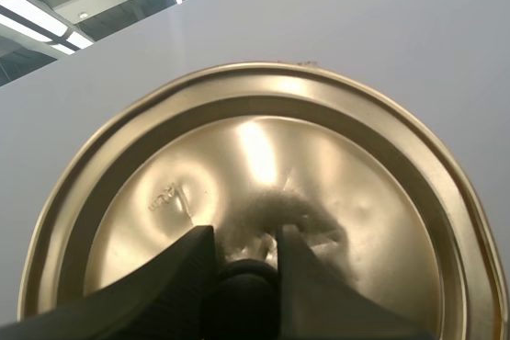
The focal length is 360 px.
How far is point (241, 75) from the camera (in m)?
0.136
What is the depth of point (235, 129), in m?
0.140
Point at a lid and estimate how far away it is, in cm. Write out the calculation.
Pixel: (247, 150)
Opposite edges: (60, 178), (489, 232)
Size in pixels = √((489 - 60)² + (232 - 178)²) = 432 px
Physical size ≈ 15.7 cm
Depth = focal length · physical size / size in pixels = 360 · 15.7 / 432 = 13.1 cm
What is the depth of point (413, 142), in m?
0.129
